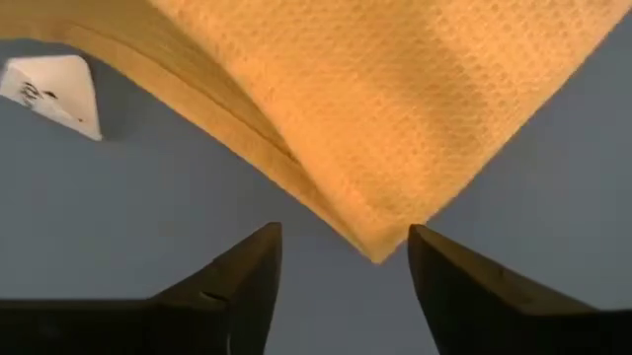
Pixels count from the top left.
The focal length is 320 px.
- Would pulling the white tag at <46, 82> to the right bring it closer to the centre of the photo?
- yes
- Taking x to grow rightward, would the offset dx = x_object - x_centre for the white tag at <46, 82> be negative or positive?
- negative
